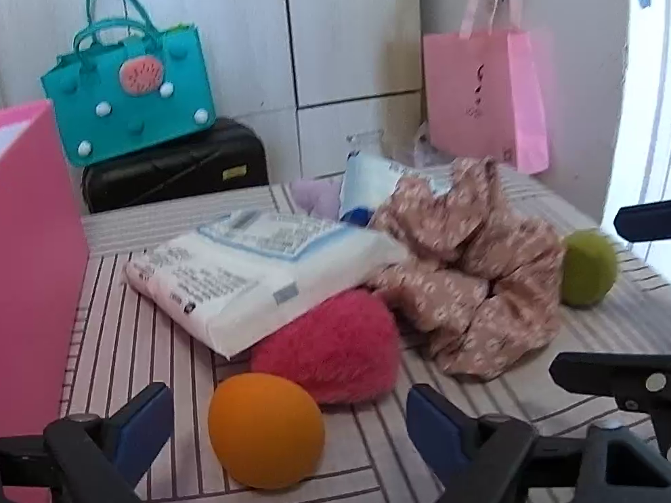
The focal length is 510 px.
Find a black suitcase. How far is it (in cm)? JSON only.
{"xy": [175, 166], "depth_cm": 89.1}
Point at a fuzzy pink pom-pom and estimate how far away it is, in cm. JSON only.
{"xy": [327, 345], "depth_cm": 19.2}
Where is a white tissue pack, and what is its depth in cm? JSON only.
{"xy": [263, 271], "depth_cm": 21.6}
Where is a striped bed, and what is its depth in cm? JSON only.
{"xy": [161, 345], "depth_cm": 25.0}
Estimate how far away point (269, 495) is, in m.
0.17
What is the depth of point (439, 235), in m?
0.21
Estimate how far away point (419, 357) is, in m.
0.23
